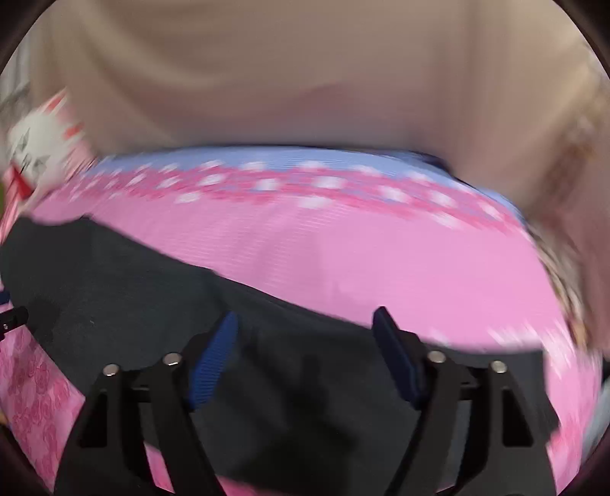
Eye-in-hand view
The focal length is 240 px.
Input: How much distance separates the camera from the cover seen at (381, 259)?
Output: 0.229m
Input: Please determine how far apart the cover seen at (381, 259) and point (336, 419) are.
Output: 0.158m
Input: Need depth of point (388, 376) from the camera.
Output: 0.143m
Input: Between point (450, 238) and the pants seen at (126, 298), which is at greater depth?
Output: point (450, 238)
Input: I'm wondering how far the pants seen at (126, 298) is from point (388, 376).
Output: 0.245m
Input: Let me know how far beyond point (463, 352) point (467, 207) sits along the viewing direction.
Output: 0.151m
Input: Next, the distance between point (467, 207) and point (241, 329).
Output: 0.358m
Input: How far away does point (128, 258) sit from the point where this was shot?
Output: 0.217m
